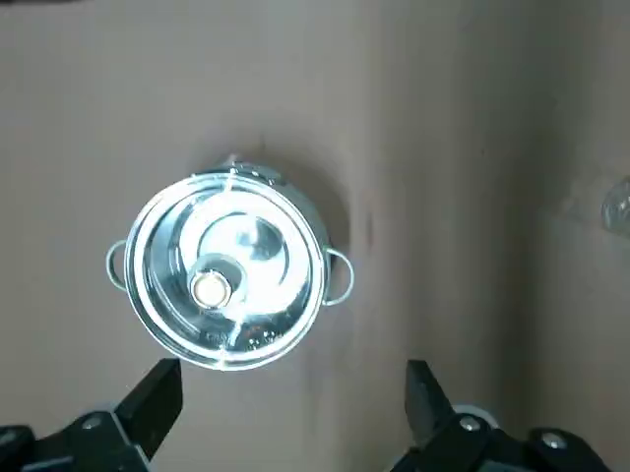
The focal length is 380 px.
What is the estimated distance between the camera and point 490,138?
0.55 metres

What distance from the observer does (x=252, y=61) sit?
537 mm

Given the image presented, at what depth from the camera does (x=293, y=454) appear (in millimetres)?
639

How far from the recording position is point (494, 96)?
53.6 cm

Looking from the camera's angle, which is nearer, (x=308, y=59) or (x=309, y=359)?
(x=308, y=59)

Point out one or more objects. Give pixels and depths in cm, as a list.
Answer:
- steel pot [227,271]: 42.8 cm

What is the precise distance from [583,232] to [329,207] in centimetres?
38.4

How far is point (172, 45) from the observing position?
0.54m

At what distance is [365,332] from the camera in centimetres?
60.2

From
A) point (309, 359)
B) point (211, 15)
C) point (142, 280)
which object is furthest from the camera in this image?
point (309, 359)

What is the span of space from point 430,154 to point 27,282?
66.3 centimetres

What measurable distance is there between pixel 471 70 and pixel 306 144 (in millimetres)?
252

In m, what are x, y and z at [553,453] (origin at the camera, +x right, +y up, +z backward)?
(0.053, -0.048, -0.085)

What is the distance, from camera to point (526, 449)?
0.305ft

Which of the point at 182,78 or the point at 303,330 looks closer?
the point at 303,330

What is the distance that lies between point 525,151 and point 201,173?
0.45 meters

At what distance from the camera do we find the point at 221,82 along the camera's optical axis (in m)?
0.54

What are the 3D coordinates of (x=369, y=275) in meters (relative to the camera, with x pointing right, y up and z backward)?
(0.081, -0.053, -0.586)
